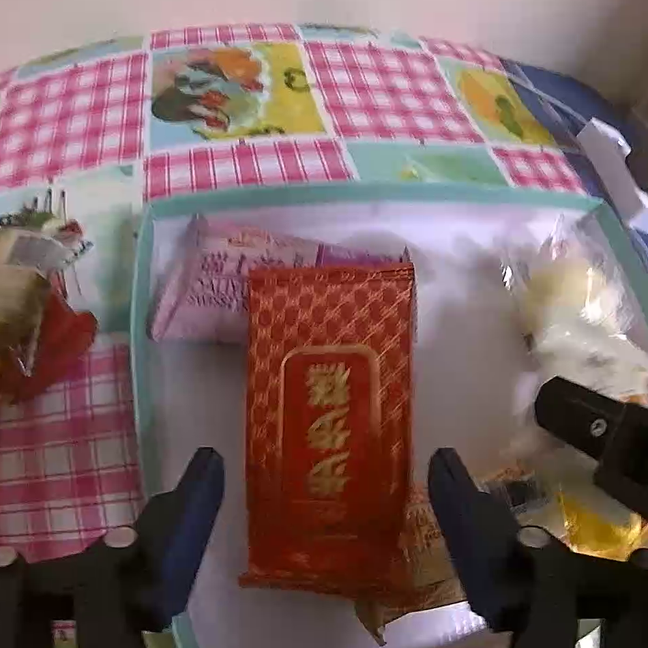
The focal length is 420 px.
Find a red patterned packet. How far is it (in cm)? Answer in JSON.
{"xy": [330, 334], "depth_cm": 13.7}
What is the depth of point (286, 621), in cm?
13.7
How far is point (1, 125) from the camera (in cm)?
20.8
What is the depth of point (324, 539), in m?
0.124
